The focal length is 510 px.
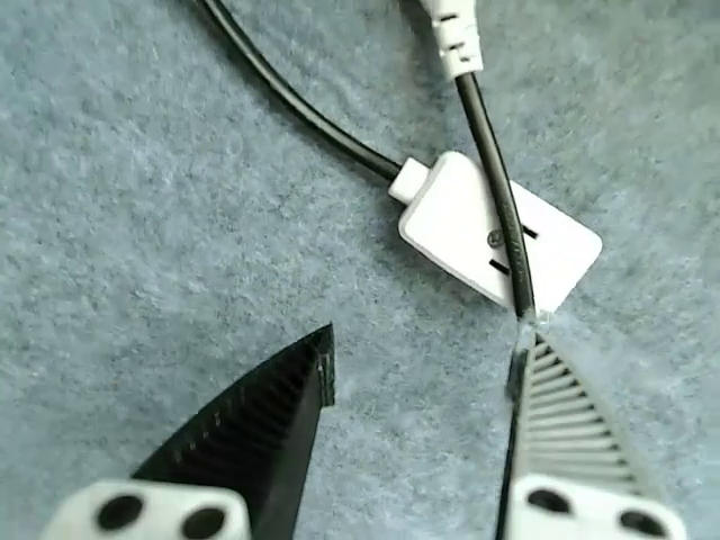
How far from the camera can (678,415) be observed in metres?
0.177

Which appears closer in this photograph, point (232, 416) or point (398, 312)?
point (232, 416)

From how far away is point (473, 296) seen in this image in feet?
0.544

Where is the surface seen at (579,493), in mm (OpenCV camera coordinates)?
(32, 33, 76)

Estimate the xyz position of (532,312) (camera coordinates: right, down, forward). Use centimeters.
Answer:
(4.7, 1.1, 13.9)

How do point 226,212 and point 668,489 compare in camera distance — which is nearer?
point 226,212

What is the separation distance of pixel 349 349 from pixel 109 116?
103 millimetres

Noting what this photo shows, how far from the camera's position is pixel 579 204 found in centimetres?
15.5

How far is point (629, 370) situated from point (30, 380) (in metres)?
0.207

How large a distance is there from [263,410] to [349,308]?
7.2 centimetres

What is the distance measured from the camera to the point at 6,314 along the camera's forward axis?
172 millimetres

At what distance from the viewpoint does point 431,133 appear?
0.494 ft

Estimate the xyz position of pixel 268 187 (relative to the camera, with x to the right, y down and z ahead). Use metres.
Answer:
(-0.028, -0.026, 0.156)

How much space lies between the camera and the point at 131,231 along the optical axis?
0.532 feet

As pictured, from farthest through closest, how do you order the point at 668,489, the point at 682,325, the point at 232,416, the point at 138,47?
the point at 668,489
the point at 682,325
the point at 138,47
the point at 232,416

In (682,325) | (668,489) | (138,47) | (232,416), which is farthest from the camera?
(668,489)

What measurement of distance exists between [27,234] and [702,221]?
0.694 ft

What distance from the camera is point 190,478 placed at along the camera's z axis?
79 mm

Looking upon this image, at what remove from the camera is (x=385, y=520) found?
0.196m

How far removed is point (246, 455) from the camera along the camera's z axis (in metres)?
0.087

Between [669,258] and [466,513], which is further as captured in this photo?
[466,513]

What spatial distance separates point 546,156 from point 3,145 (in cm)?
16.4

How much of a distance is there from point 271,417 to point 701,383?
15.3 centimetres
